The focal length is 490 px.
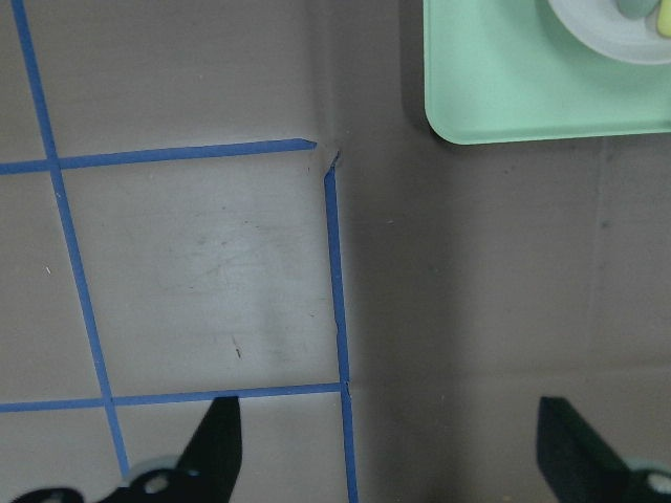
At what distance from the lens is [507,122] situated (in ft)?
1.38

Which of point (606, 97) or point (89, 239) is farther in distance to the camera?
point (89, 239)

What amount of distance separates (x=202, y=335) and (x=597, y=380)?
15.50 inches

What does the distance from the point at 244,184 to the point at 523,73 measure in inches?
10.07

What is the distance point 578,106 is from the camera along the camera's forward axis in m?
0.42

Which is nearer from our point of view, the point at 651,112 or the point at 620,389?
the point at 651,112

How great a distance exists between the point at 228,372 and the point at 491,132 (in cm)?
33.5

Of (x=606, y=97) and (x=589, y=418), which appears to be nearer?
(x=606, y=97)

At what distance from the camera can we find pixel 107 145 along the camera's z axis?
42.5 centimetres

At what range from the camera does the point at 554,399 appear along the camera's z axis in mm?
128

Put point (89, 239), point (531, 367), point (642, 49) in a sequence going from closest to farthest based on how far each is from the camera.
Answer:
point (642, 49) < point (89, 239) < point (531, 367)

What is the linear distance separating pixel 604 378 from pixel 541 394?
6.4 cm

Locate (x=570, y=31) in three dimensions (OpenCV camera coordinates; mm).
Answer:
(186, -180, 401)

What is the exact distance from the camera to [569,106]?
0.42 metres

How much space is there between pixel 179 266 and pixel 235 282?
5.3 cm

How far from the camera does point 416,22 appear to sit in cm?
39.9

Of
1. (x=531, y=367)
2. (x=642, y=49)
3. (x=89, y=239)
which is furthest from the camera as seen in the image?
(x=531, y=367)

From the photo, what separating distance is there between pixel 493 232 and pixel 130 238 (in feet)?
1.09

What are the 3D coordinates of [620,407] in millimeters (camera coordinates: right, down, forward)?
(282, 160, 499)

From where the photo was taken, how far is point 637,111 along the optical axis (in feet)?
1.37

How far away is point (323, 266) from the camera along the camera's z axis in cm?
45.6

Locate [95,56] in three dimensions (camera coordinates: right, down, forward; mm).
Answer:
(-206, -162, 404)

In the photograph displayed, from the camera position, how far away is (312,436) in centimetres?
50.7
